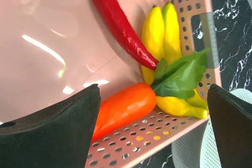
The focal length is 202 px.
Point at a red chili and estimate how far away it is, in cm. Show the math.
Position in the image: (121, 27)
Endpoints: (113, 36), (130, 24)
Size in the image = sqrt((130 - 113)**2 + (36 - 24)**2) = 21 px
Physical size ~ 2.6 cm
Distance from the camera = focal length * physical size / size in the image = 202 * 2.6 / 21 = 25.0 cm
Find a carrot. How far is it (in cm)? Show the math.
Position in the image: (123, 106)
Endpoints: (112, 95), (126, 124)
Size in the image = sqrt((126 - 112)**2 + (124 - 95)**2) = 32 px
Physical size ~ 4.0 cm
Distance from the camera = focal length * physical size / size in the image = 202 * 4.0 / 32 = 25.2 cm
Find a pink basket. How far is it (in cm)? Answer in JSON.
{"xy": [28, 41], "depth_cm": 21.7}
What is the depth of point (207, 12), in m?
0.275
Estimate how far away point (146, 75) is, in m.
0.285
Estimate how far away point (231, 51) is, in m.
0.457
